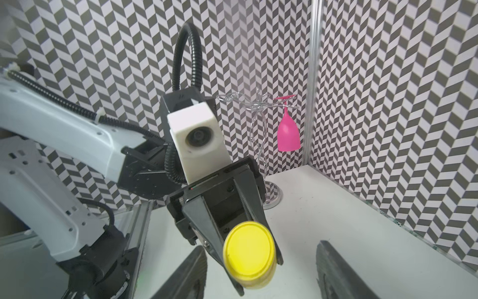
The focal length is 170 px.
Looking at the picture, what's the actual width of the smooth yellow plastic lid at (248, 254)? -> about 3.3 centimetres
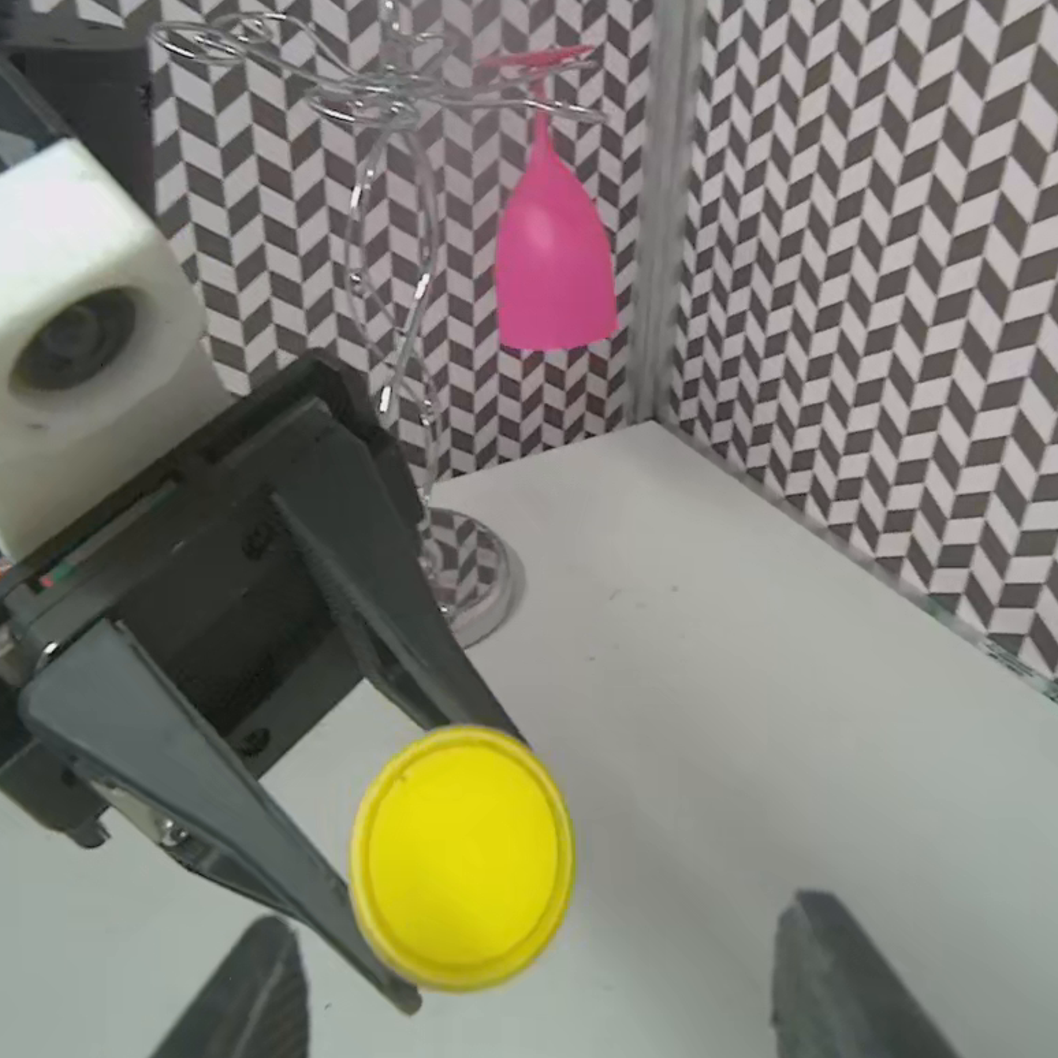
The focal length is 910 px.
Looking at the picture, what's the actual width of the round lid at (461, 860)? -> about 3.3 centimetres
